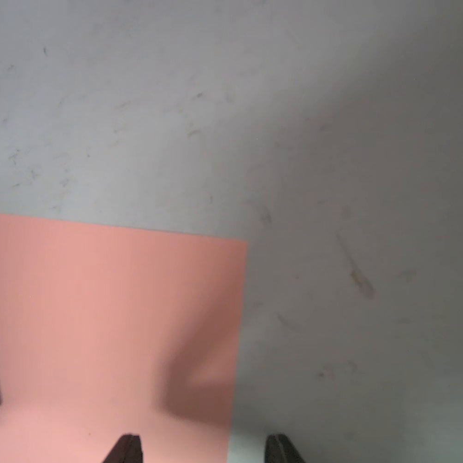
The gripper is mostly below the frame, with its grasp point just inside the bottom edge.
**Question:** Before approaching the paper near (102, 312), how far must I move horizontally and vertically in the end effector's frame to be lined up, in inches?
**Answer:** 1.4 left, 1.1 up

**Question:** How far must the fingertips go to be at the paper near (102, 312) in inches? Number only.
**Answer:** 2.1

